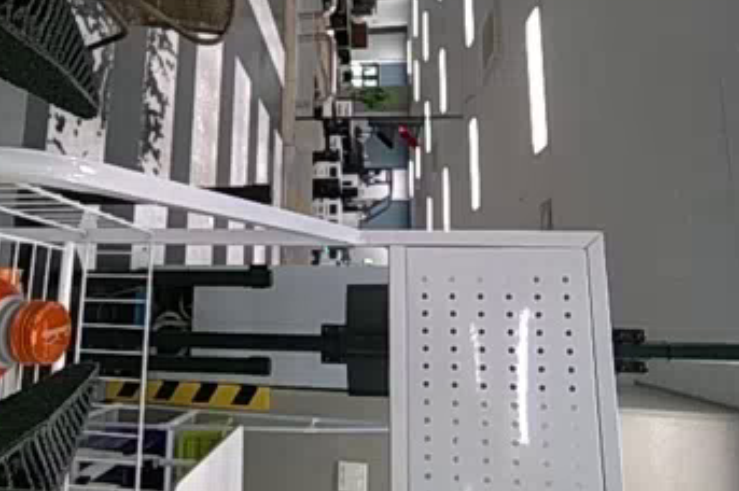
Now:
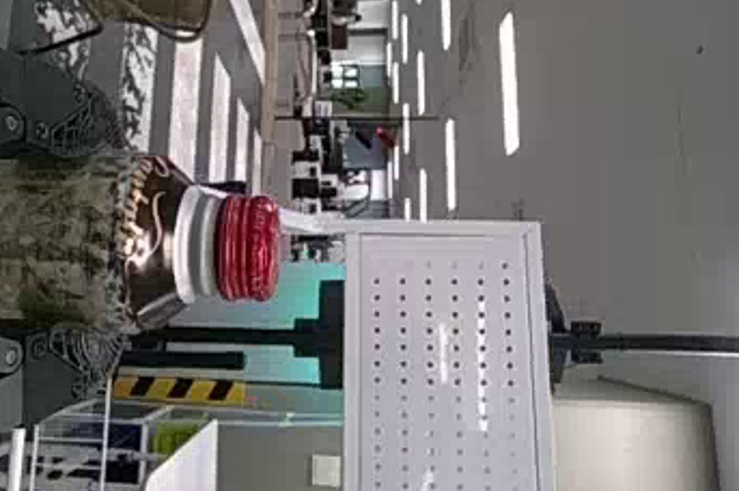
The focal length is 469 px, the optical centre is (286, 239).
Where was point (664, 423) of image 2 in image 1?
[706, 433]
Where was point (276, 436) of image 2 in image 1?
[302, 441]
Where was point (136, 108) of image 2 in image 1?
[159, 112]
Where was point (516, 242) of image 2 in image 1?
[577, 254]
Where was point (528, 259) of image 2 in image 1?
[591, 273]
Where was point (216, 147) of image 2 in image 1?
[237, 149]
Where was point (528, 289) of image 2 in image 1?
[592, 304]
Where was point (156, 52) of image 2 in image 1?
[177, 56]
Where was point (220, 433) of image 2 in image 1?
[246, 439]
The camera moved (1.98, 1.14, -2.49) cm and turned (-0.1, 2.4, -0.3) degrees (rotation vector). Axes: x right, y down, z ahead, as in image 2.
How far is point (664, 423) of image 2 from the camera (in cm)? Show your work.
Match in image 1: (706, 433)
Lens distortion: small
With the camera's turn undone = (706, 433) rotated by (0.1, -2.4, 0.3) degrees = (671, 427)
Shift in x = 671 − 664 = 7 px, too small to triangulate
Estimated depth ≈ 184.1 cm
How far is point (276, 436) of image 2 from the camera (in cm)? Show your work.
Match in image 1: (302, 441)
Lens distortion: small
With the camera's turn undone = (302, 441) rotated by (0.1, -2.4, 0.3) degrees = (281, 440)
Shift in x = 281 − 276 = 5 px, too small to triangulate
Estimated depth ≈ 203.2 cm
